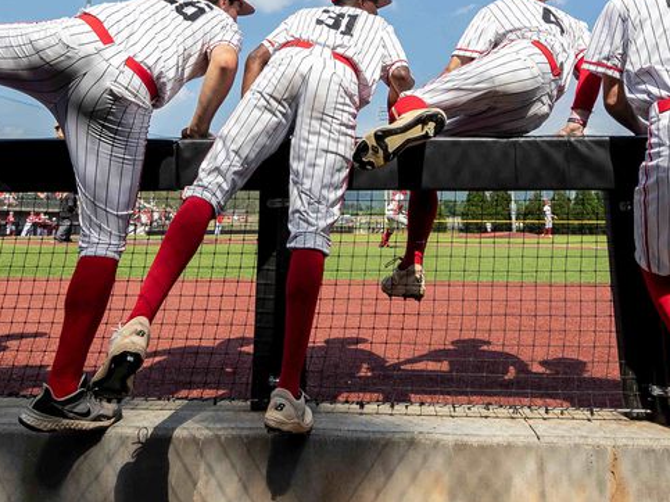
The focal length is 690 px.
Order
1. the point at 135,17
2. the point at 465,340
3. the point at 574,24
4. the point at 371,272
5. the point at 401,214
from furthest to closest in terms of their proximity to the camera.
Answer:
the point at 371,272, the point at 401,214, the point at 465,340, the point at 574,24, the point at 135,17

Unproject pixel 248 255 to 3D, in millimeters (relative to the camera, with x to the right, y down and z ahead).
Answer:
(-2385, 91, 19002)

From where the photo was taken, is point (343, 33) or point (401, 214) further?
point (401, 214)

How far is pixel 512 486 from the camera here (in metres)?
1.91

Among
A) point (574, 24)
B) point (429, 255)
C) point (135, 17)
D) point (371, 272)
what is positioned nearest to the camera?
point (135, 17)

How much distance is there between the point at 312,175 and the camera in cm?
210

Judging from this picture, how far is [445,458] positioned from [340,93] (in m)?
1.14

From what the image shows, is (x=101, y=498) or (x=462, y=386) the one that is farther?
(x=462, y=386)

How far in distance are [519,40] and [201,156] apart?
1684 mm

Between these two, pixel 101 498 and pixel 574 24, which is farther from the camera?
pixel 574 24

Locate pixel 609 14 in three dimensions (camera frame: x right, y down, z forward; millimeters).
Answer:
(939, -814, 2322)

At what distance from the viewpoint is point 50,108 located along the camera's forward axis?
237cm

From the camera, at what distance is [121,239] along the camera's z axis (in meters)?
2.16

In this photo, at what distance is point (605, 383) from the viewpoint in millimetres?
4223

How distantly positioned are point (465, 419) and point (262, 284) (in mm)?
741

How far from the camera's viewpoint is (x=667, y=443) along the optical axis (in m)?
1.94

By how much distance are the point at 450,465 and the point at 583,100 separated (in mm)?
1564

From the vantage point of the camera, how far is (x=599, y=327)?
22.7 feet

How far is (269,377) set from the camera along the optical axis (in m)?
2.13

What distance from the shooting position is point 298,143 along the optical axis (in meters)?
2.13

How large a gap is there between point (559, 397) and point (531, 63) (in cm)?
193

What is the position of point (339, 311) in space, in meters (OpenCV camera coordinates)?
(0.05, 0.71, 8.40)

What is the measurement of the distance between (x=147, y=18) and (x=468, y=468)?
1.75m
